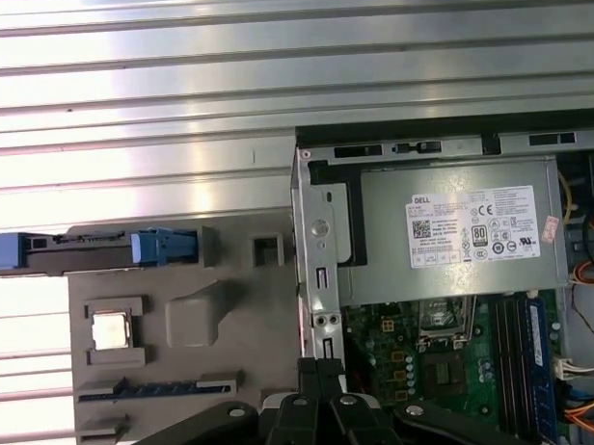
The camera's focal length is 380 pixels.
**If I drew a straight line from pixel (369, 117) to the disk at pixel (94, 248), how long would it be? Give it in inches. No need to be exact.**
11 in

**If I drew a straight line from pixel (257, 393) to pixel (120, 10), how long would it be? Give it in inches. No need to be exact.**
16 in

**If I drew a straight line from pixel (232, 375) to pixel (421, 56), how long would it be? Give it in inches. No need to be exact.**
14 in

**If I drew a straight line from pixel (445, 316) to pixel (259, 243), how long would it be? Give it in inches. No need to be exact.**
7 in

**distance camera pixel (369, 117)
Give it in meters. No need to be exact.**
0.39 m

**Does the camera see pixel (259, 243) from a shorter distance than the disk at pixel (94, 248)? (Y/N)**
N

